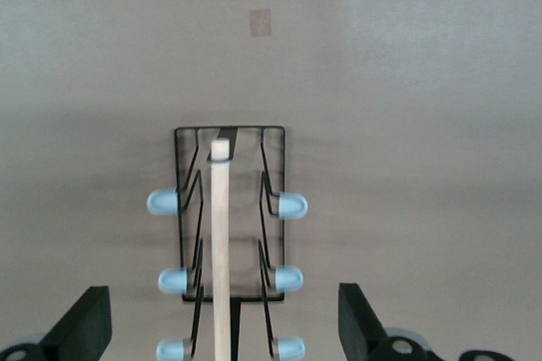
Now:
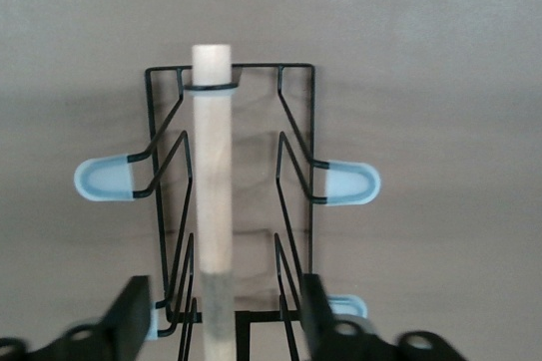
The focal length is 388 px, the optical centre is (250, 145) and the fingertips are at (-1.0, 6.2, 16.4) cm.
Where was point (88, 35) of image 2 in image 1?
[136, 105]
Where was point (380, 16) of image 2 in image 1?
[328, 96]
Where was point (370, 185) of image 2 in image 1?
[302, 207]
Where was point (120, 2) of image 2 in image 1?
[158, 85]
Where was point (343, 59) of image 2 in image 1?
[304, 123]
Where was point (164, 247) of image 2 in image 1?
[182, 248]
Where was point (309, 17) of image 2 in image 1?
[282, 97]
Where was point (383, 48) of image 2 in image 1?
[330, 117]
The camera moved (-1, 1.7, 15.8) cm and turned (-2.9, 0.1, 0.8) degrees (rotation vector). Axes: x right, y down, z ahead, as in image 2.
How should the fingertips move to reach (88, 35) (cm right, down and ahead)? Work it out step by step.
Match in image 1: (136, 105)
Lens distortion: small
Corrected for the turn = (136, 105) rotated by (2.9, -0.1, -0.8) degrees = (134, 87)
Shift in y = 87 - 35 = 52 px
Pixels from centre = 87 - 145 = -58 px
Depth = (focal length · move down - pixels from centre · move ahead) / shift = (388 · 1.7 - (-58) · 15.8) / 52 = (659.6 - (-916.4)) / 52 = 1576 / 52 = 30.3 cm
Right of the camera = (x - centre x) · depth / focal length = (88 - 250) · 30.3 / 388 = -12.7 cm
Down from the camera = (y - centre y) · depth / focal length = (35 - 145) · 30.3 / 388 = -8.6 cm
Offset = (right, down, depth) - fingertips = (-12.7, -8.6, 30.3) - (-1.0, 6.2, 16.4) = (-11.7, -14.8, 13.9) cm
Between the fingers? no
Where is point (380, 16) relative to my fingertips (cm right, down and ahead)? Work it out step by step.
Match in image 1: (328, 96)
Lens distortion: small
Corrected for the turn = (328, 96) rotated by (2.9, -0.1, -0.8) degrees = (327, 75)
Shift in y = 75 - 16 = 59 px
Pixels from centre = 75 - 145 = -70 px
Depth = (focal length · move down - pixels from centre · move ahead) / shift = (388 · 1.7 - (-70) · 15.8) / 59 = (659.6 - (-1106)) / 59 = 1765.6 / 59 = 29.9 cm
Right of the camera = (x - centre x) · depth / focal length = (380 - 250) · 29.9 / 388 = 10.0 cm
Down from the camera = (y - centre y) · depth / focal length = (16 - 145) · 29.9 / 388 = -9.9 cm
Offset = (right, down, depth) - fingertips = (10.0, -9.9, 29.9) - (-1.0, 6.2, 16.4) = (11.0, -16.1, 13.5) cm
Between the fingers? no
